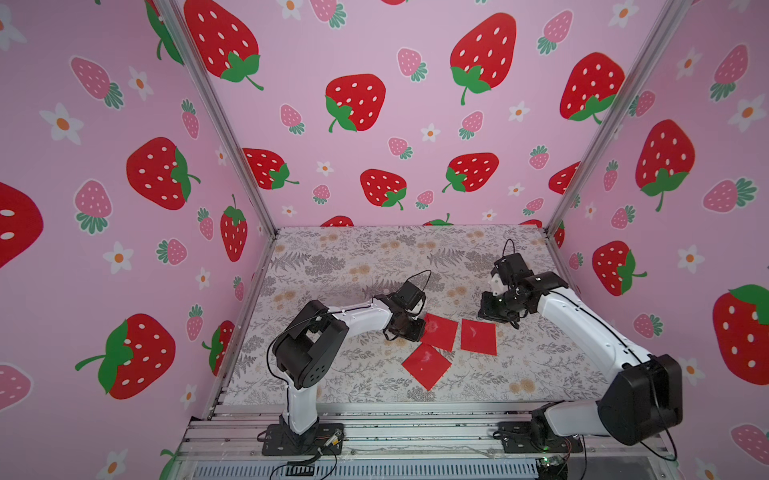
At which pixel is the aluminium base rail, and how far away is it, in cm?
(382, 440), 76.4 cm
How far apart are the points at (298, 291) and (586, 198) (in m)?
1.102
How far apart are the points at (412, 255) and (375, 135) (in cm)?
46.3
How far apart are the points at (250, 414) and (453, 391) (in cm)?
57.4
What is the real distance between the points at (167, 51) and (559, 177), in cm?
124.2
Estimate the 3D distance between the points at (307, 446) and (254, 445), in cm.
17.6
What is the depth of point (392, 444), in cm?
75.1
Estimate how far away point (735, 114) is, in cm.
57.8
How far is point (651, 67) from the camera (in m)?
0.777
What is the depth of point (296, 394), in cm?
54.1
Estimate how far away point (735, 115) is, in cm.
57.9
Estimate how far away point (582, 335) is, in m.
0.499
